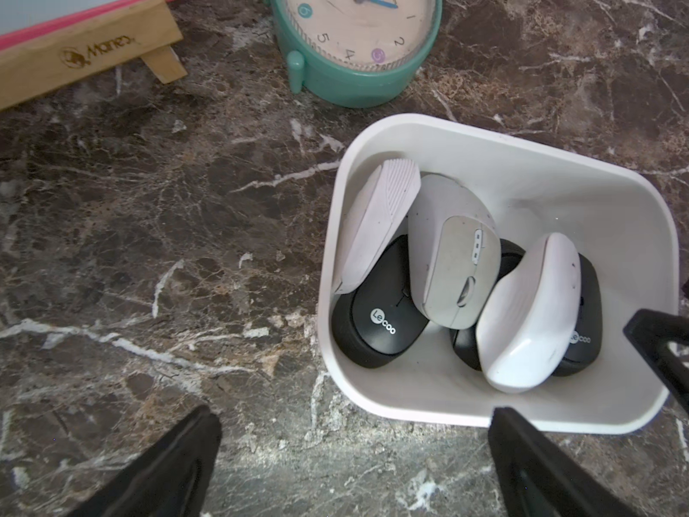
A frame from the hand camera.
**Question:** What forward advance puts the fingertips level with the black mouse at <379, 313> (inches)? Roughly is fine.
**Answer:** 4 in or so.

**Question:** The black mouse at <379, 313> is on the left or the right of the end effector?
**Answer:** Hmm, right.

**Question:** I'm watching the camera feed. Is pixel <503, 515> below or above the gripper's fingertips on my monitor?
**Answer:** Pixel <503, 515> appears below the gripper's fingertips in the image.

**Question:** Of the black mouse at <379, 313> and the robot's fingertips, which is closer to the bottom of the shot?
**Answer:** The robot's fingertips are nearer the bottom of the shot than the black mouse at <379, 313>.

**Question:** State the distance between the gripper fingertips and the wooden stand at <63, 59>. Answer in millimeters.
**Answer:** I estimate 219 mm.

